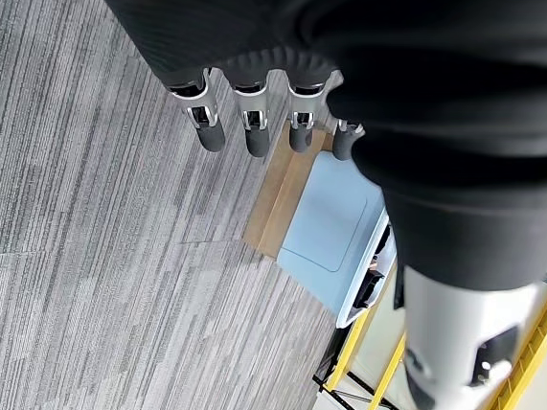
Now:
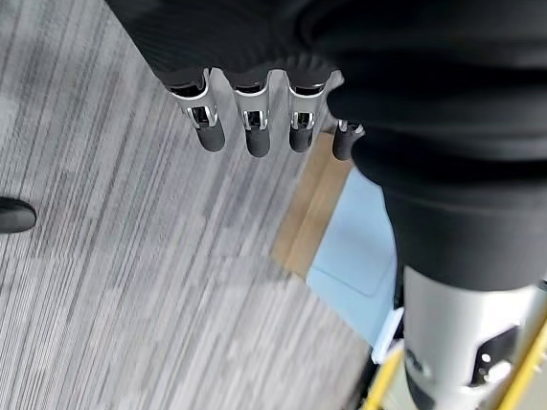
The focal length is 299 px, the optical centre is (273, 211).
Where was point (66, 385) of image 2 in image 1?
[47, 371]
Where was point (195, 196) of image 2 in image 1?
[166, 186]
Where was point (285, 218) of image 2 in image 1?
[256, 203]
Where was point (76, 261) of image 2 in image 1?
[48, 254]
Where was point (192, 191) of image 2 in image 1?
[162, 181]
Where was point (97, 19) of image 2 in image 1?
[57, 13]
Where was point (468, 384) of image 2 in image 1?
on the gripper
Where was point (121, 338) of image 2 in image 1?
[98, 324]
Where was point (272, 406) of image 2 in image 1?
[248, 377]
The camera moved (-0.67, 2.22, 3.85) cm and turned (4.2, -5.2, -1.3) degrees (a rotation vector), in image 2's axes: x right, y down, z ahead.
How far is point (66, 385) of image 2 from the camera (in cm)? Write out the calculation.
Same point in image 1: (47, 371)
Lens distortion: small
With the camera's turn undone = (47, 371) rotated by (-4.2, 5.2, 1.3) degrees = (75, 384)
Disparity in x = 75 − 66 = 9 px, too small to triangulate
Depth ≈ 64.5 cm
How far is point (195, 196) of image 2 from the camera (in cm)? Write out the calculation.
Same point in image 1: (166, 186)
Lens distortion: small
With the camera's turn undone = (166, 186) rotated by (-4.2, 5.2, 1.3) degrees = (196, 206)
Disparity in y = 206 − 196 = 10 px
Pixels from centre = 206 − 211 = -5 px
Depth = (focal length × move down − pixels from centre × move ahead) ÷ disparity = (299 × 2.22 − (-5) × 3.85) ÷ 10 = (663.78 − (-19.25)) ÷ 10 = 683.03 ÷ 10 = 68.3 cm
